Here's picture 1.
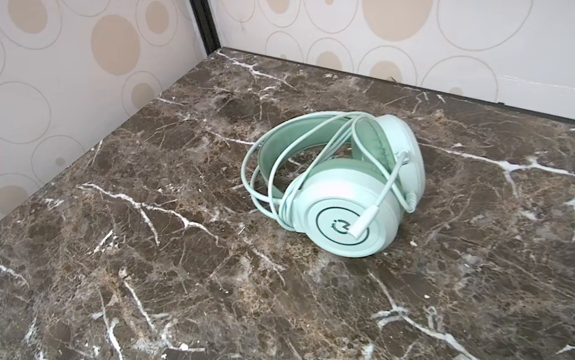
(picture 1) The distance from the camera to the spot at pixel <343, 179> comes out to 306 mm.
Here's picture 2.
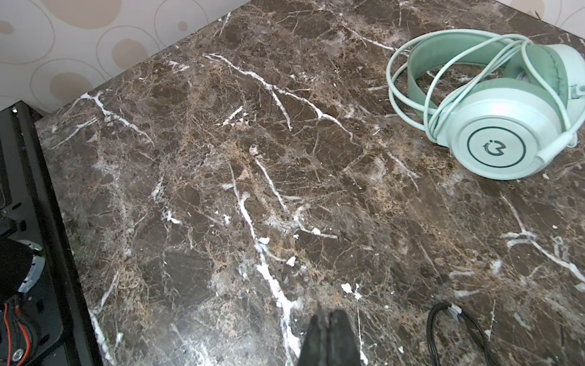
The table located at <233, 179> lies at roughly 368 mm from the camera.
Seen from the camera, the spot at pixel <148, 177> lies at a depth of 398 mm.
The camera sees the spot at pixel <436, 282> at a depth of 263 mm.
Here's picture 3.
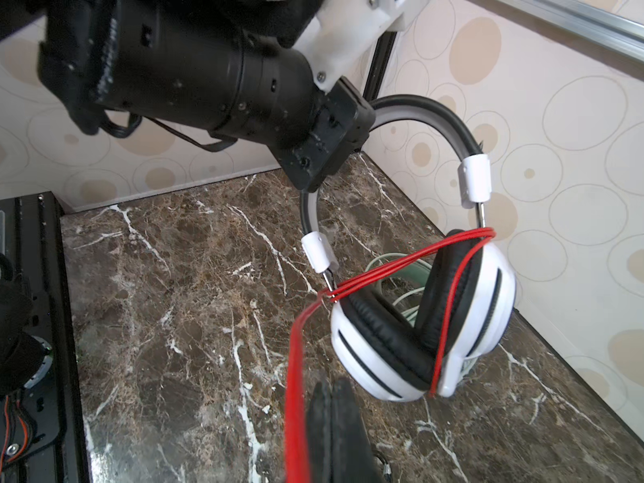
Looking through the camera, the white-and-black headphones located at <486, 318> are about 177 mm away.
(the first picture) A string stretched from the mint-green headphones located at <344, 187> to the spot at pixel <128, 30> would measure 592 mm.
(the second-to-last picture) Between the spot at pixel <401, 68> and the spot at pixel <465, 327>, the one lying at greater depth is the spot at pixel <401, 68>.
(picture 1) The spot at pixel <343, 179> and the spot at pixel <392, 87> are 300 mm apart.
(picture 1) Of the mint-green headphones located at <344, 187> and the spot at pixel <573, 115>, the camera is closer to the mint-green headphones located at <344, 187>.
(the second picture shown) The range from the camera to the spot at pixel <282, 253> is 311 mm.
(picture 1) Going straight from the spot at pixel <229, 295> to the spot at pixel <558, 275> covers 311 mm.
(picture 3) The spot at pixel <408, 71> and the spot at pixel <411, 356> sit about 673 mm from each other.
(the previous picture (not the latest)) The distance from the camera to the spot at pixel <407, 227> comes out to 292 mm.
